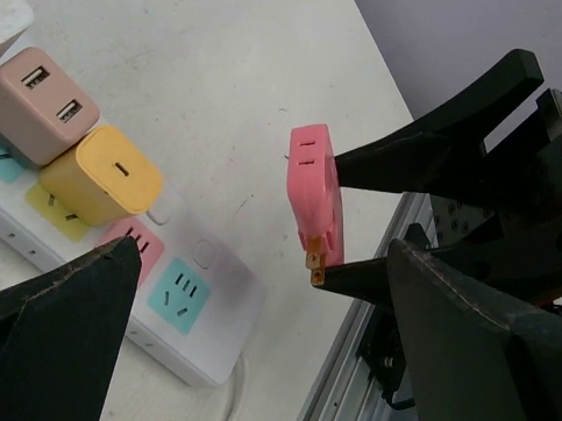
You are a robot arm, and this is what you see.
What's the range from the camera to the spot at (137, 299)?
About 249 millimeters.
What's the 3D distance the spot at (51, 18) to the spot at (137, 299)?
About 177 millimeters.
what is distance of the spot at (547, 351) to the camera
About 61 millimeters.
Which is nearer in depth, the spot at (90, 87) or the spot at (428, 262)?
The spot at (428, 262).
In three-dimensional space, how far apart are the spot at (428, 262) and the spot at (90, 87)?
About 244 millimeters.
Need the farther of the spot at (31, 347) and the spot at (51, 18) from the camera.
The spot at (51, 18).
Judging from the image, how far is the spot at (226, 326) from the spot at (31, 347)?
About 209 millimeters.
